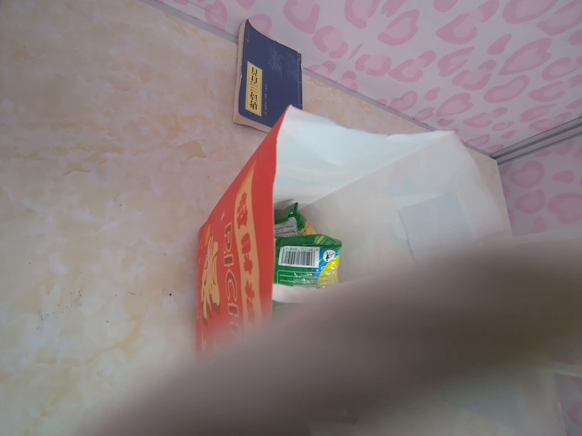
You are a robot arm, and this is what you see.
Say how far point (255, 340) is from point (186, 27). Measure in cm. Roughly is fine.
47 centimetres.
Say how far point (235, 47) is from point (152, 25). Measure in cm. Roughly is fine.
14 centimetres.
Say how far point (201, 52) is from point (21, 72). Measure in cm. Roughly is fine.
24 centimetres.
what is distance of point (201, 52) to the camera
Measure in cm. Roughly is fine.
40 centimetres.
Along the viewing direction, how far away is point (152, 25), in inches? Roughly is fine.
14 inches.
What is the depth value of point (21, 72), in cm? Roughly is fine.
27 centimetres.
